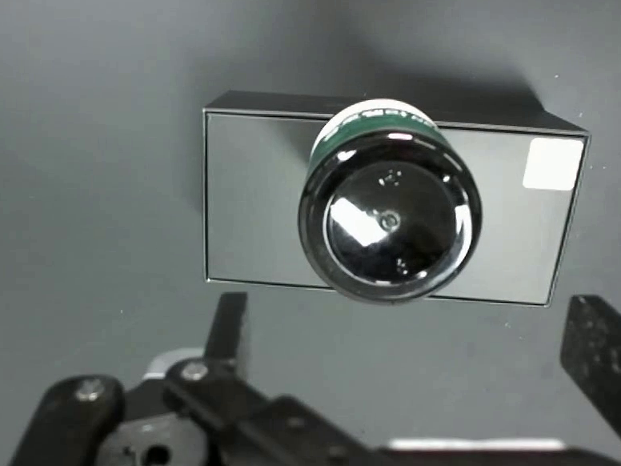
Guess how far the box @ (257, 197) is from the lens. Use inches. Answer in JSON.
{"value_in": 12.6}
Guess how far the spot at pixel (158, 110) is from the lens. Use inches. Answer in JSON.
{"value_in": 15.2}
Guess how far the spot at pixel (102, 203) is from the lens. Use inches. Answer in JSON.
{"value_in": 16.1}
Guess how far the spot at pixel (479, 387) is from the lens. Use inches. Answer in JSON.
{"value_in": 17.6}
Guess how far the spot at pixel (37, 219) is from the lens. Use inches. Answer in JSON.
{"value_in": 16.4}
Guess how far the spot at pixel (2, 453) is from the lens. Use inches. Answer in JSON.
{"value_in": 19.4}
